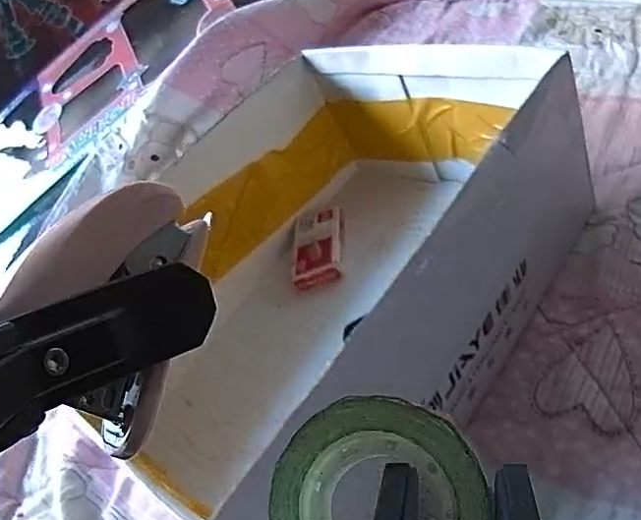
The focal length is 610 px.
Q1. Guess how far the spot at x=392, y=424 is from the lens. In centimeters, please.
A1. 12.0 cm

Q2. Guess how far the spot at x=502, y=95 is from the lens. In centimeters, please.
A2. 36.5 cm

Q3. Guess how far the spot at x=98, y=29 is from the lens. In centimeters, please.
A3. 88.3 cm

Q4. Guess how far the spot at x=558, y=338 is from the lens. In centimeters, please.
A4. 32.6 cm

